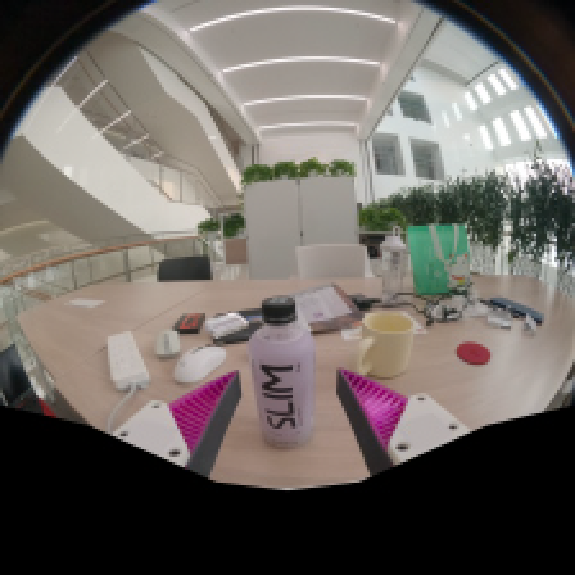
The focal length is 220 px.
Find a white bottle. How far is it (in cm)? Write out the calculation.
Location: (283, 355)
Opposite edges: (252, 372), (314, 372)
Size in pixels = 314 - 252 = 62 px
Real size: about 5.1 cm
Depth = focal length * real size / size in pixels = 220 * 5.1 / 62 = 18.1 cm
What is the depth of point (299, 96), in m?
4.633
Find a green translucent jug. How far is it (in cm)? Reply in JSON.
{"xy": [437, 257], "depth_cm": 66.9}
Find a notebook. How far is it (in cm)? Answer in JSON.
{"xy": [327, 309], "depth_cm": 59.4}
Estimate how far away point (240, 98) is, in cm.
464.5
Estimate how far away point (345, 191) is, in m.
2.771
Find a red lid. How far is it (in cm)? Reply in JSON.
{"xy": [473, 352], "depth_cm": 31.9}
